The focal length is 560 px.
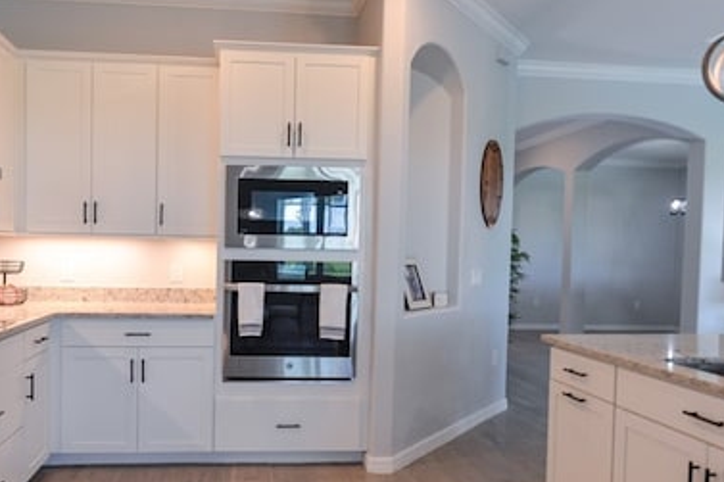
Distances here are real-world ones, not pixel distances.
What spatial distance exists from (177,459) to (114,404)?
1.69 ft

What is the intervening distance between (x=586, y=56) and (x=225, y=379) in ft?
13.5

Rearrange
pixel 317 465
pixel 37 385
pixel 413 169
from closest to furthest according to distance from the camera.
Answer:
pixel 37 385, pixel 317 465, pixel 413 169

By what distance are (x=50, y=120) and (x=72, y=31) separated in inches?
29.4

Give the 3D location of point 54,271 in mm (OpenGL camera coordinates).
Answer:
(-2087, -208, -3524)

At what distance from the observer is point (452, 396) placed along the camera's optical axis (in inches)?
156

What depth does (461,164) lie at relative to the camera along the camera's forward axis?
402cm

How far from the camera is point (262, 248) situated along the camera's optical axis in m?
3.19

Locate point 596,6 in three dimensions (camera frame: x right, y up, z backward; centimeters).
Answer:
(157, 160, -416)

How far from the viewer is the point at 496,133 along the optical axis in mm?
4479

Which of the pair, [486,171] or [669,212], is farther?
[669,212]

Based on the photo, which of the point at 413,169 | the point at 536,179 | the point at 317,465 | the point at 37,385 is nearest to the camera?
the point at 37,385

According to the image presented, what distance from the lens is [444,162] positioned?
4.25 m

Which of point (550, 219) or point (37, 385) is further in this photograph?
point (550, 219)

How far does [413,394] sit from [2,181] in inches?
109

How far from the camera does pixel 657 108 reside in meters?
5.59

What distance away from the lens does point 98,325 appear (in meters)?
3.04

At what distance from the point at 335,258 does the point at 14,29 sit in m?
2.66

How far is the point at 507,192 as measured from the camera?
182 inches

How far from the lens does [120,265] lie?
11.9 feet

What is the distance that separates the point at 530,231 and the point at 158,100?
25.5 feet

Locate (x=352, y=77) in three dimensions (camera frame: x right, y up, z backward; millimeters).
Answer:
(-79, 952, -3342)

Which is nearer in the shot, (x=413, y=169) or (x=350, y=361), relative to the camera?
(x=350, y=361)
